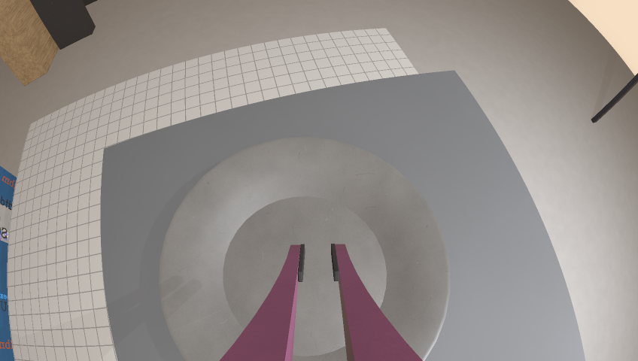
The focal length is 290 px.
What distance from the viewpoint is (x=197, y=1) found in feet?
4.951

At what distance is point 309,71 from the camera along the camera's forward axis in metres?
0.298

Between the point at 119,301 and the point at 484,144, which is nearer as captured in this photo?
the point at 119,301

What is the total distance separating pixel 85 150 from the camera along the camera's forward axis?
0.800 ft

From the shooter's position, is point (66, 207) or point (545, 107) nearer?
point (66, 207)

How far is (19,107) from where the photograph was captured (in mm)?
1116

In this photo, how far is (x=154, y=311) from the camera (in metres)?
0.186

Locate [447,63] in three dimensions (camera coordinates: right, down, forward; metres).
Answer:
(0.680, -0.620, 1.331)

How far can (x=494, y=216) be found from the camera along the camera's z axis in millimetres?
236

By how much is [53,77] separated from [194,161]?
2003 millimetres

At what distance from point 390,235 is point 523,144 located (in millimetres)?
1332

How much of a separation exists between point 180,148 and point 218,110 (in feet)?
0.176

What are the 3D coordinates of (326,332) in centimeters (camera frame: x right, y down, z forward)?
(0.5, 10.9, 18.7)

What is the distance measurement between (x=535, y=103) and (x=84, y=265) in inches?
74.38

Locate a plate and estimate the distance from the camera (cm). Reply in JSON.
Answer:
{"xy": [315, 210], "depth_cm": 22.6}

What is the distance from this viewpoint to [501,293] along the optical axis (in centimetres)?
20.4

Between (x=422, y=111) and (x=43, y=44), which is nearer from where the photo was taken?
(x=422, y=111)

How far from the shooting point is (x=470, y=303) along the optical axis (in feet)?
0.660
